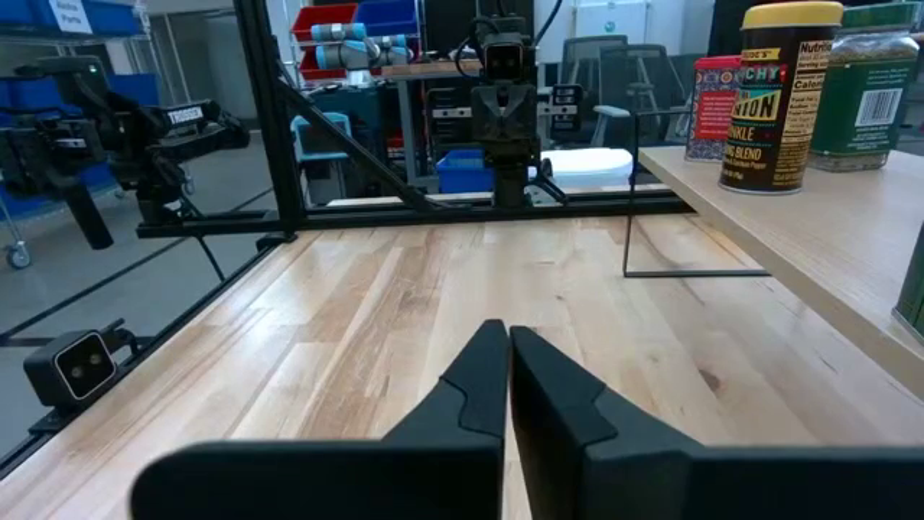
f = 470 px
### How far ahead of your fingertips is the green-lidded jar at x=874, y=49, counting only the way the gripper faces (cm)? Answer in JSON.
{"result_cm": 24.0}

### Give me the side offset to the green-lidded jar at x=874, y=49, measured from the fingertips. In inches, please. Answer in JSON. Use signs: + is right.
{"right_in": 10.2}

